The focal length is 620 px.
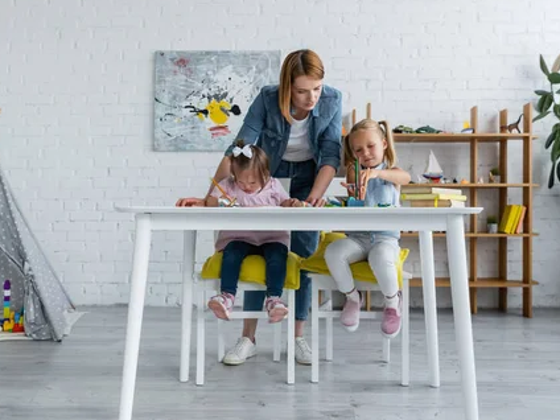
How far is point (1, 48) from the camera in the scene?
4.24m

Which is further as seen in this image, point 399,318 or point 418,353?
point 418,353

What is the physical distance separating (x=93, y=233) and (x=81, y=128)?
707mm

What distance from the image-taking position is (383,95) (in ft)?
13.4

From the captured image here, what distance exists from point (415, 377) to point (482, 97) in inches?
91.0

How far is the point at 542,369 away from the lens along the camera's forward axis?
8.20ft

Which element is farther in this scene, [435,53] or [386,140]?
[435,53]

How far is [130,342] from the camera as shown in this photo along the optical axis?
1724 millimetres

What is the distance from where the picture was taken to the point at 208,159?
414cm

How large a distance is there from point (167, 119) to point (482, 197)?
2.18 meters

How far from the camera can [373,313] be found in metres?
2.39

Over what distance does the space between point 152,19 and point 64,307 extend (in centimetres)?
200

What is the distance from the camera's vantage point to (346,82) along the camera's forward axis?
4.08 meters

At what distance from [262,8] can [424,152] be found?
57.2 inches

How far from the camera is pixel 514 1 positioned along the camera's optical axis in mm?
4014

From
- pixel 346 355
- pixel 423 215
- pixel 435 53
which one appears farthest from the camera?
pixel 435 53

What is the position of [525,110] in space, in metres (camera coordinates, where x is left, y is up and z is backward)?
(-1.55, 0.63, -3.83)

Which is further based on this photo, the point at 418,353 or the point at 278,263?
the point at 418,353

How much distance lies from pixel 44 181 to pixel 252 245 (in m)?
2.36

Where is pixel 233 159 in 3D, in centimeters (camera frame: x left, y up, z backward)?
(18, 19, -236)

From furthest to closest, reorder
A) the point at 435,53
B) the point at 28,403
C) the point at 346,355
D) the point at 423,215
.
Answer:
the point at 435,53 → the point at 346,355 → the point at 28,403 → the point at 423,215

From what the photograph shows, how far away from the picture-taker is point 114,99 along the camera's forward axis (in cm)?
418

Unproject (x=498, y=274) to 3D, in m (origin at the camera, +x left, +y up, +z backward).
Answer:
(-1.46, -0.43, -4.06)
